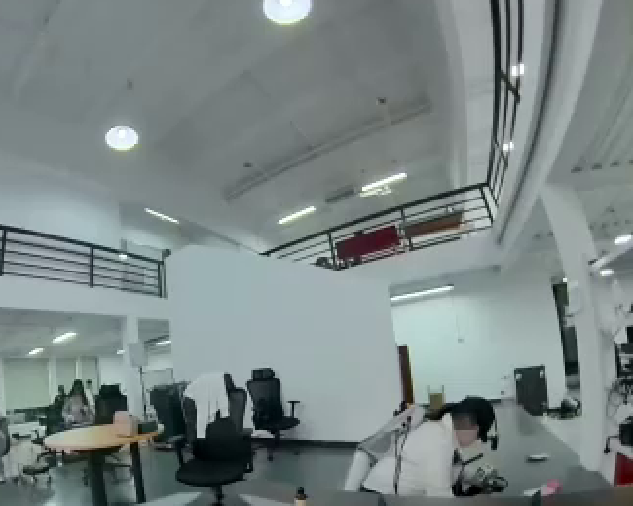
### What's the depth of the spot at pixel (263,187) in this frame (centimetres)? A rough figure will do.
802 cm

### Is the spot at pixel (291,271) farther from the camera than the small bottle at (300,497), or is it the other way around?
the spot at pixel (291,271)

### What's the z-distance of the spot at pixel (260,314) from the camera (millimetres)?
4187 mm

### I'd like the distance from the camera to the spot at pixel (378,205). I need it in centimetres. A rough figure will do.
885 cm

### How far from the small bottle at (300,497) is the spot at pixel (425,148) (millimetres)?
8106 mm

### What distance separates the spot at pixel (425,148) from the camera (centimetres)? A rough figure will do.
754 cm

